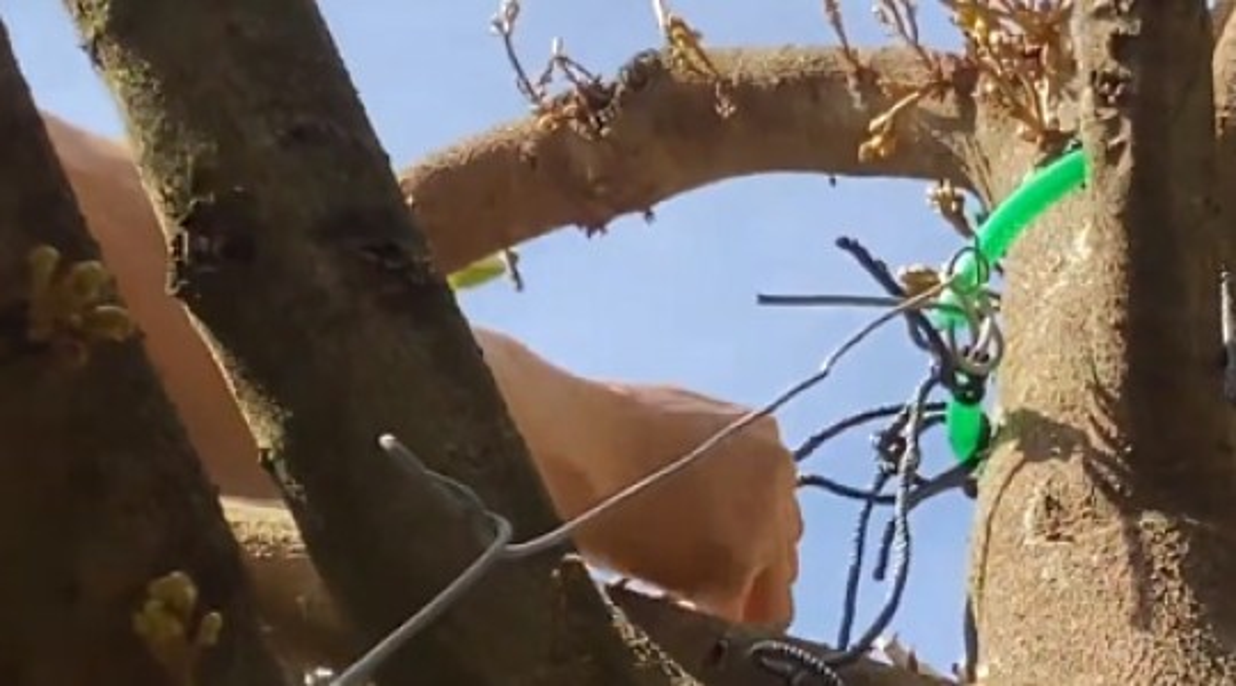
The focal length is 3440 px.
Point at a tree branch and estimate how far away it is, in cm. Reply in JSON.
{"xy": [680, 149], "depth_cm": 138.9}
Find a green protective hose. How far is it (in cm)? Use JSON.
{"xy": [973, 277], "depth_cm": 113.4}
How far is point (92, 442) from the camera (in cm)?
78.8
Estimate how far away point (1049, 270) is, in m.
1.171
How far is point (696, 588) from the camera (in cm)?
124.9
